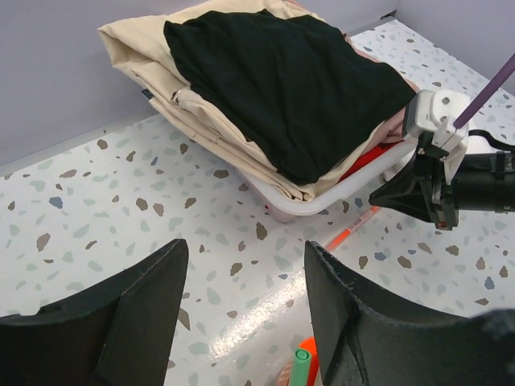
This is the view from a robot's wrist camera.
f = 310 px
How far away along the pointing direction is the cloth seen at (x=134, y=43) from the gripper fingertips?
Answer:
285 millimetres.
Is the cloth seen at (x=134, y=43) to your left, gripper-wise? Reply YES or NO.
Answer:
YES.
